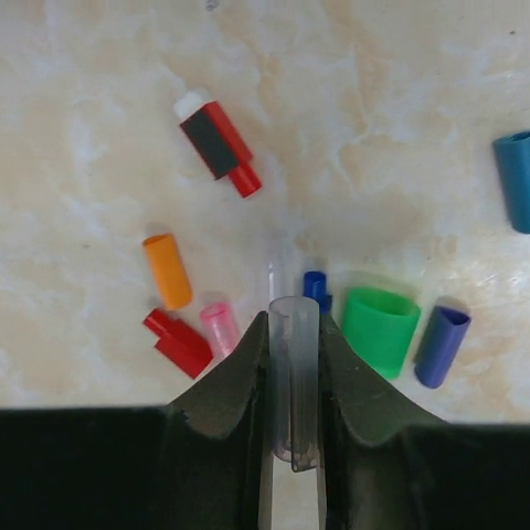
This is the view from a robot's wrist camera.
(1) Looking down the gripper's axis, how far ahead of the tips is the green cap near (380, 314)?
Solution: approximately 1.5 centimetres
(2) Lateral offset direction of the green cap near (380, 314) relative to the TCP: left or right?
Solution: right
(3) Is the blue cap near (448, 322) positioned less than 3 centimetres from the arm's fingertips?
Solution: no
